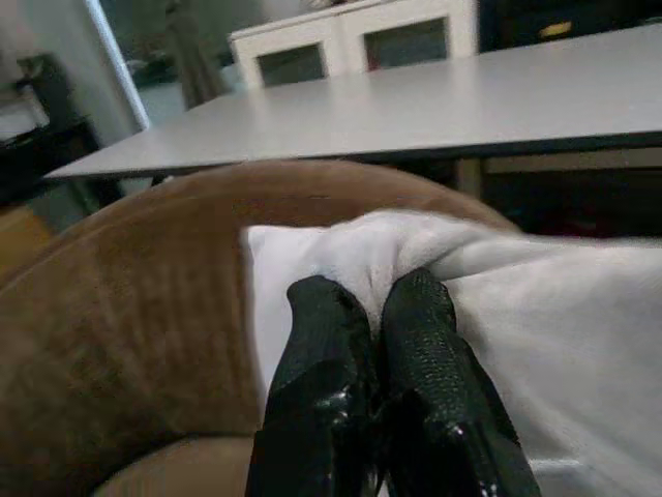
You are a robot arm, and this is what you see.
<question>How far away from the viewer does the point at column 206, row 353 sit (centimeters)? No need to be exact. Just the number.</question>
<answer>59</answer>
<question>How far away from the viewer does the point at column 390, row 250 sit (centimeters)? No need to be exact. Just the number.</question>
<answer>9</answer>
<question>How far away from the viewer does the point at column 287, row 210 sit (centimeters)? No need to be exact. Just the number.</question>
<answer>54</answer>
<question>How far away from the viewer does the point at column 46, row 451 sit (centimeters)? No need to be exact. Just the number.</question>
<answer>57</answer>
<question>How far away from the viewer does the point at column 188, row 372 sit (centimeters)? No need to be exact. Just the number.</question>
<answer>60</answer>
